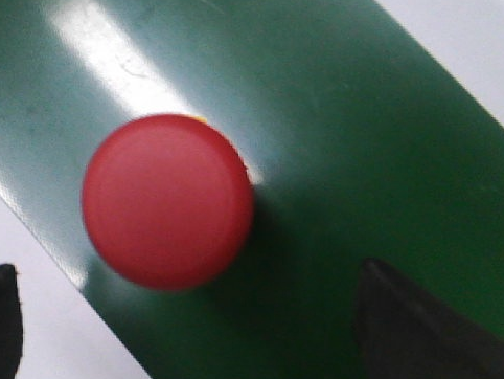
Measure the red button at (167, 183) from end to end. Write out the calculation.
Physical size ≈ 3.9 cm
Endpoints: (167, 115), (167, 289)
Size in the image = 289 - 115 = 174 px
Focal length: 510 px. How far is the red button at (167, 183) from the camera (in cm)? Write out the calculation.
Distance = focal length * physical size / size in the image = 510 * 3.9 / 174 = 11.4 cm
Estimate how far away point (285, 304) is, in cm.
18.1
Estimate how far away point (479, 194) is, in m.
0.179
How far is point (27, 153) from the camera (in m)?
0.191
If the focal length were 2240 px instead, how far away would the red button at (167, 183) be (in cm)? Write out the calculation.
Distance = focal length * physical size / size in the image = 2240 * 3.9 / 174 = 50.2 cm
